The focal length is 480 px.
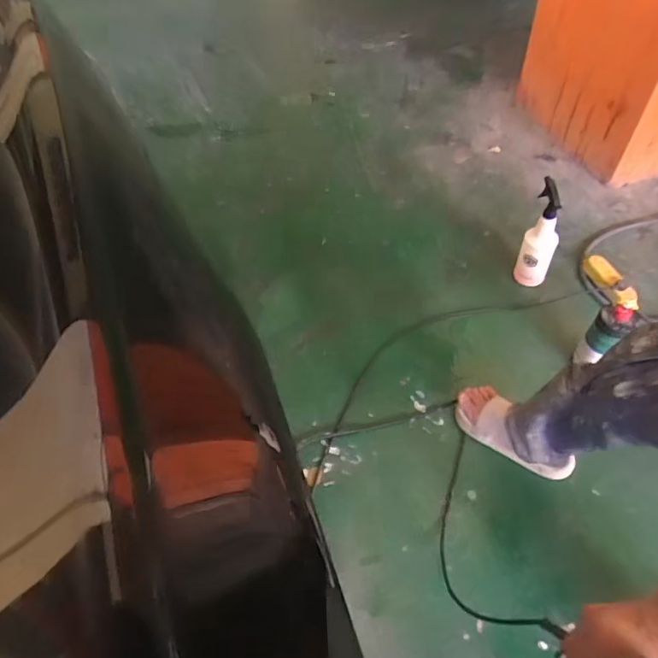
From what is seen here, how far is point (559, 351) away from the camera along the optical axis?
47.53 inches

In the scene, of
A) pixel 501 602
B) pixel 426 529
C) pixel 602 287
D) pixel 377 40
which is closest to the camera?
pixel 501 602

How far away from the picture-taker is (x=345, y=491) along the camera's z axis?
106.4 centimetres

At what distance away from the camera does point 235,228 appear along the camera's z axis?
60.53 inches

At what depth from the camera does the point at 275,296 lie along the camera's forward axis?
4.579ft

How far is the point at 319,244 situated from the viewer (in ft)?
4.964

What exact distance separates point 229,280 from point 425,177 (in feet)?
2.525

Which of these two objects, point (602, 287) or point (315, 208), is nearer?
point (602, 287)

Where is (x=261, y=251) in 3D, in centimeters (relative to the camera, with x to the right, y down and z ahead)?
(-20.8, -24.0, 147.6)

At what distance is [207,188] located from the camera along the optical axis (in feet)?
5.342

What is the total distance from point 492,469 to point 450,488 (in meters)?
0.104

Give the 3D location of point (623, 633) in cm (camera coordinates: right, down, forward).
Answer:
(22.8, 23.6, 36.9)

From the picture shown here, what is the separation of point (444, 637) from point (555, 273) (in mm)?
968

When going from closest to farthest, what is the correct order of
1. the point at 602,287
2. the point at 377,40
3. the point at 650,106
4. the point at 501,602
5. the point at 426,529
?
the point at 501,602 → the point at 426,529 → the point at 602,287 → the point at 650,106 → the point at 377,40

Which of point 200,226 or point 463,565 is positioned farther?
point 200,226

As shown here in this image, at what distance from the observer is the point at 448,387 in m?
1.199

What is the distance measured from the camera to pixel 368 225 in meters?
1.543

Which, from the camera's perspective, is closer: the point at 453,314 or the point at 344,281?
the point at 453,314

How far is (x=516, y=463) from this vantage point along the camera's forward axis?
3.470 ft

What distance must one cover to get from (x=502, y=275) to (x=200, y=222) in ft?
3.103

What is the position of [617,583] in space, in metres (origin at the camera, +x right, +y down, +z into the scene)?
(0.552, 0.487, 0.913)

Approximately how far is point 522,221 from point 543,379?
1.956 ft

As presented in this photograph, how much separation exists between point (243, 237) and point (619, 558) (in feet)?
4.153
